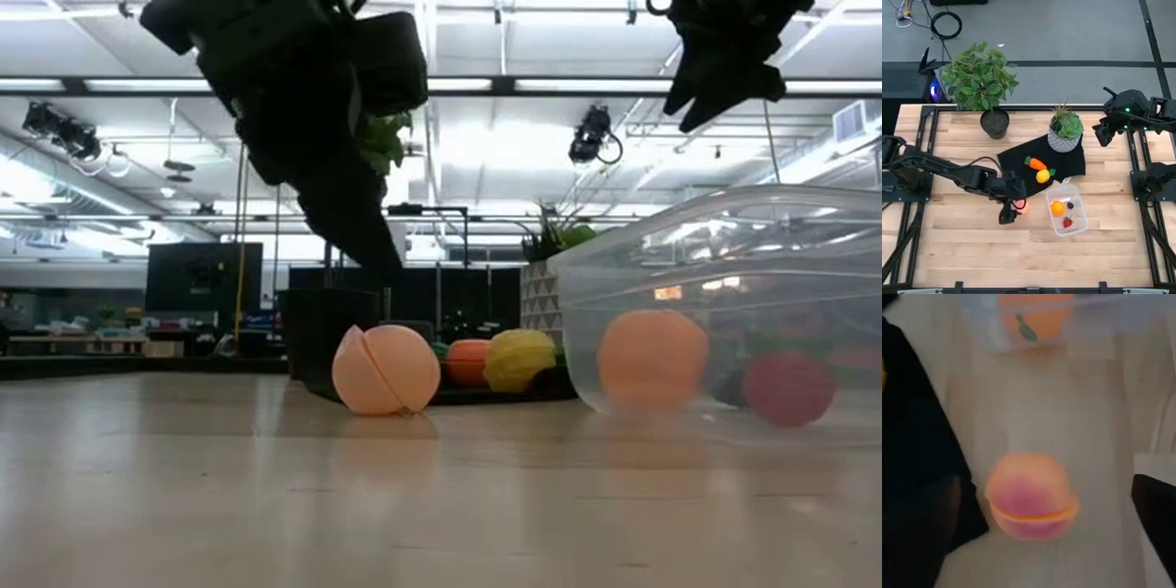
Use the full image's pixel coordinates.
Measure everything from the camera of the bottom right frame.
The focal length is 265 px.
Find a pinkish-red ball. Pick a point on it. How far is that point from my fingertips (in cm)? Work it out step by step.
Where the fingertips would meet: pixel (1048, 490), depth ≈ 11.0 cm
Pinkish-red ball: pixel (1031, 496), depth ≈ 15.1 cm
Forward = object depth − fingertip depth = 15.1 − 11.0 = 4.1 cm
Right of the fingertips ≈ -0.6 cm
Down from the fingertips ≈ 1.1 cm
Distance = √(forward² + right² + down²) = √(4.1² + (-0.6)² + 1.1²) = 4.3 cm
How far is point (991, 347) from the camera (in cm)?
21.4
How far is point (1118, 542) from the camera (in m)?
0.186
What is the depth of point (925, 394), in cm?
19.4
